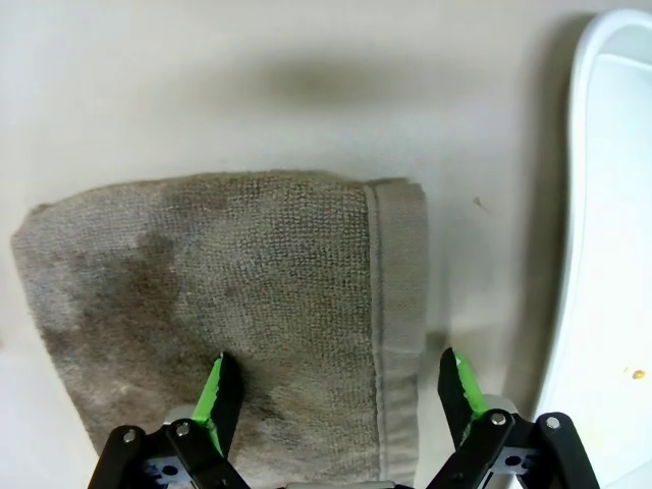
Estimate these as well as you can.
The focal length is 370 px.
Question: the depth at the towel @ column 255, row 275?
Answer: Around 12.5 cm.

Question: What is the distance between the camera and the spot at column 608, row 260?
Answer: 13.9 cm, roughly.

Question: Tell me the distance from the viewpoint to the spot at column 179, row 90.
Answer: The camera is 11.6 cm from the spot at column 179, row 90.

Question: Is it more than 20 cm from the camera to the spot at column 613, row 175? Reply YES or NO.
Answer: NO

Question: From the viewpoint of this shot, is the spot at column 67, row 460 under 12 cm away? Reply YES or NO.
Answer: NO

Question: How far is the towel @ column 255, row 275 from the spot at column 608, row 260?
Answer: 15.7 cm or so.

